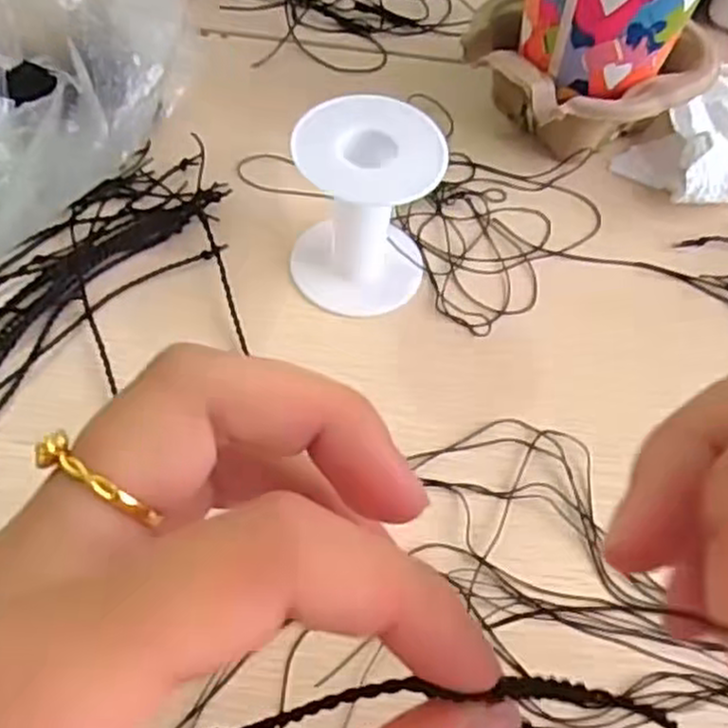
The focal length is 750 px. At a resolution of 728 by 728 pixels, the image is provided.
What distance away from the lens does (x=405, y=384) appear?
302 mm

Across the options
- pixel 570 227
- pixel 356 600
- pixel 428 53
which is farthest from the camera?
pixel 428 53

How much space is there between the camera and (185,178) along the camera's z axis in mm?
354

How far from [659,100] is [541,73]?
0.055 meters

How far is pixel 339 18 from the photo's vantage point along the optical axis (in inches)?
17.28

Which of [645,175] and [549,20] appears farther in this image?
[645,175]

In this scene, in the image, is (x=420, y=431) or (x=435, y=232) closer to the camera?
(x=420, y=431)

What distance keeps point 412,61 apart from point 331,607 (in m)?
0.382

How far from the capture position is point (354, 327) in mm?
315

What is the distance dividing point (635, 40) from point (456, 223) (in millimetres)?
111

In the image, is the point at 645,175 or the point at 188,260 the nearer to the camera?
the point at 188,260

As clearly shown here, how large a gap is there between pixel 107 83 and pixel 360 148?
3.68 inches

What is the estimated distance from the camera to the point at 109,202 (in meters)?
0.344

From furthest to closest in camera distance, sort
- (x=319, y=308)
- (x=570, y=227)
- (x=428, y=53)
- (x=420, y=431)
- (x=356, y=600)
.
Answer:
(x=428, y=53), (x=570, y=227), (x=319, y=308), (x=420, y=431), (x=356, y=600)

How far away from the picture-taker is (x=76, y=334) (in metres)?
0.305

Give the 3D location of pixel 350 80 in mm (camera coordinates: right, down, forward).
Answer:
(-8, -157, 415)

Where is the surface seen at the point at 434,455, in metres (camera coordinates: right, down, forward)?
(0.027, 0.035, 0.284)

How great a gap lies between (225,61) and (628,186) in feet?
0.735

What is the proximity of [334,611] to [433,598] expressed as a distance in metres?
0.016

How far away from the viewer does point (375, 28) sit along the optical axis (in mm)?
437

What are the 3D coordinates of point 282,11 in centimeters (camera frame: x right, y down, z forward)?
(-4.7, -20.5, 43.7)

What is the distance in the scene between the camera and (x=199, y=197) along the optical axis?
1.126ft

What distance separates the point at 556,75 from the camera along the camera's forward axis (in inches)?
14.03
